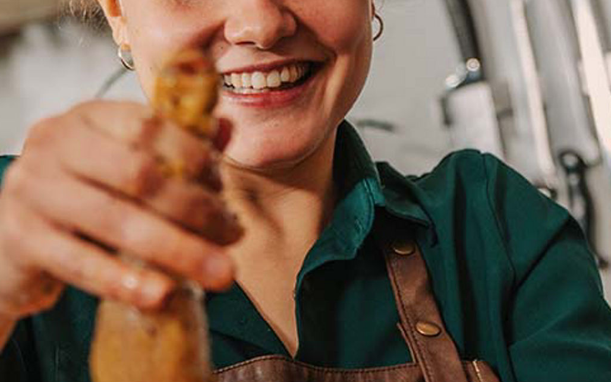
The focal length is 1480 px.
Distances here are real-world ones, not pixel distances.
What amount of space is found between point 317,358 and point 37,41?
4.05 ft

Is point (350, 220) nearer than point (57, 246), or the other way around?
point (57, 246)

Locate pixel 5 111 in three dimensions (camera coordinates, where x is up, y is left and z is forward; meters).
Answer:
(0.12, 0.44, 2.17)

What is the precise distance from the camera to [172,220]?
0.54 m

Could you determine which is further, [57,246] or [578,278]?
[578,278]

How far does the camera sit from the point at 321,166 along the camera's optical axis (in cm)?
110

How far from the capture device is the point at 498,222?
44.1 inches

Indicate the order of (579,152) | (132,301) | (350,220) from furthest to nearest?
(579,152)
(350,220)
(132,301)

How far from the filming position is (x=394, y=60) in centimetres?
199

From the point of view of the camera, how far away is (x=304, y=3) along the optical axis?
95 centimetres

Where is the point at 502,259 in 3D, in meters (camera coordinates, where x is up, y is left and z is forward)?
(-0.05, -0.14, 1.09)

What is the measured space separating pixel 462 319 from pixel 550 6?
3.06ft

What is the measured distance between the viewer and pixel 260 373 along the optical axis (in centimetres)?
97

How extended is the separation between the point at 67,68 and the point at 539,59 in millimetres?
674

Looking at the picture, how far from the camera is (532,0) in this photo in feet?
6.35

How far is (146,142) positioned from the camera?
542 mm

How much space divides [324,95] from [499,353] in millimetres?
229

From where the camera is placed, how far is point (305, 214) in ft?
3.58

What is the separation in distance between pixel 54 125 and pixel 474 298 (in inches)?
21.8

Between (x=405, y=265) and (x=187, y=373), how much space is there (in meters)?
0.54

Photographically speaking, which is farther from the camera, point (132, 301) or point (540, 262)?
point (540, 262)

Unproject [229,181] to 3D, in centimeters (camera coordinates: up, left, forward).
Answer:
(1, 6, 107)

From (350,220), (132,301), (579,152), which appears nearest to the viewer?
(132,301)
